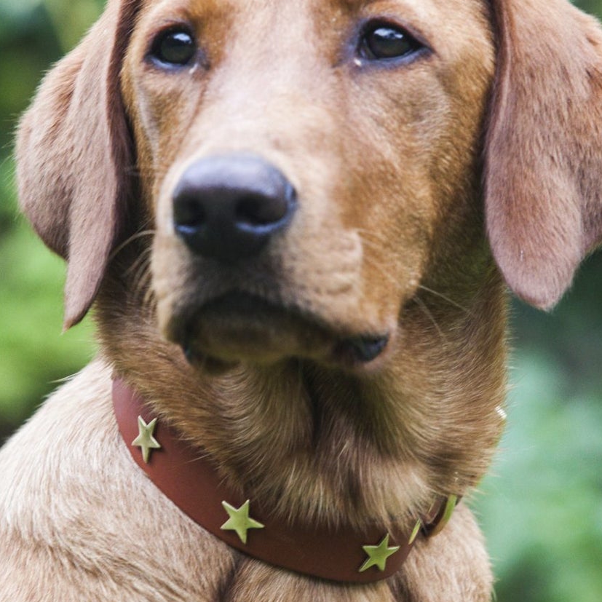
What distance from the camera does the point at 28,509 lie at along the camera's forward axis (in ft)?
9.78

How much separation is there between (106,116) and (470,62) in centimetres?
80

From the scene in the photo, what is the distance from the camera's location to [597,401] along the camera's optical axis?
7.64 meters

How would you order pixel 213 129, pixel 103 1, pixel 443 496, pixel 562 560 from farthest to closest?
pixel 103 1
pixel 562 560
pixel 443 496
pixel 213 129

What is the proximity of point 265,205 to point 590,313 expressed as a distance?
19.5 feet

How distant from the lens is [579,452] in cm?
544

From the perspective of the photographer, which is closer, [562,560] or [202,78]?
[202,78]

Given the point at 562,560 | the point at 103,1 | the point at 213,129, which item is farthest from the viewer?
the point at 103,1

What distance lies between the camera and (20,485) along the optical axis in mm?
3040

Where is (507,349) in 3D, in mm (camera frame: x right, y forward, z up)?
(471, 3406, -110)

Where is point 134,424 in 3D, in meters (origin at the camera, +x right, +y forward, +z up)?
(-0.34, 3.04, -0.25)

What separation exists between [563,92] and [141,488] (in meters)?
1.23

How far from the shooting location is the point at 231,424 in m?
3.02

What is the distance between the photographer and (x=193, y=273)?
2.68 metres

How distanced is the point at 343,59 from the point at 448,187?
0.36 metres

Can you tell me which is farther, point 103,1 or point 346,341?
point 103,1

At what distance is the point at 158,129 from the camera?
313 centimetres

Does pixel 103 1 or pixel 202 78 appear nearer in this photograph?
pixel 202 78

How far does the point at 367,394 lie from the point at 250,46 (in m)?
0.76

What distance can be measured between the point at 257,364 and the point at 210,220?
49 cm

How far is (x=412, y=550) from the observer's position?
3185 millimetres

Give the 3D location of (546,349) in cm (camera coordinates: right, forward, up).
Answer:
(136, 828, -27)

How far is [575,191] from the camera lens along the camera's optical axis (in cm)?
320
